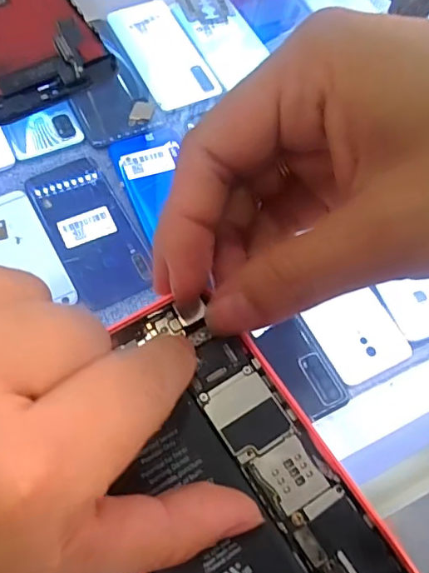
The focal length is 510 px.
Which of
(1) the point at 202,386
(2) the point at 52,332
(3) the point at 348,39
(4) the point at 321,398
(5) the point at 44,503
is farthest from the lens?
(4) the point at 321,398

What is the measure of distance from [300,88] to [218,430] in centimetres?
8.8

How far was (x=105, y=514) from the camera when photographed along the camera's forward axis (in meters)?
0.107

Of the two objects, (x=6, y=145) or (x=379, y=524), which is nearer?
(x=379, y=524)

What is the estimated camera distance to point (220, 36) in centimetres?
61.1

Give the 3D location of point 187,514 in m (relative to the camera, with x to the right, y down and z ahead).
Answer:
(-0.006, 0.052, 0.112)

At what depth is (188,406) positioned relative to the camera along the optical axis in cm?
14.1

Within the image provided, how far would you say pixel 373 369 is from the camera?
0.449m

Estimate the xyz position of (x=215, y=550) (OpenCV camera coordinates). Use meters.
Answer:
(0.000, 0.067, 0.126)

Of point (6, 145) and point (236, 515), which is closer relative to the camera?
point (236, 515)

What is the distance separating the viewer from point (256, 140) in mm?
129

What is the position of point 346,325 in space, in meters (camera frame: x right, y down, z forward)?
(0.116, 0.035, 0.462)

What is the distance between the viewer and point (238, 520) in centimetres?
11.7

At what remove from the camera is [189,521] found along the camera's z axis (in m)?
0.111

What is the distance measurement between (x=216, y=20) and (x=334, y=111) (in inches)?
21.86

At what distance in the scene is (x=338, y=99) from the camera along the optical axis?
11.9cm

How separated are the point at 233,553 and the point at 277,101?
0.111 metres

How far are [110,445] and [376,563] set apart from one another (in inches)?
3.40

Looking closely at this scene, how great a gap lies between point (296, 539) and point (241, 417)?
0.033 meters

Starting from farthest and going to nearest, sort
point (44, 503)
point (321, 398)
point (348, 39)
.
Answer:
point (321, 398), point (348, 39), point (44, 503)

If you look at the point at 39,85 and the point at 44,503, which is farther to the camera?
the point at 39,85

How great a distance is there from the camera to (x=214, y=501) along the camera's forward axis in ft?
0.386

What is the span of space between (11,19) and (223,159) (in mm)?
131
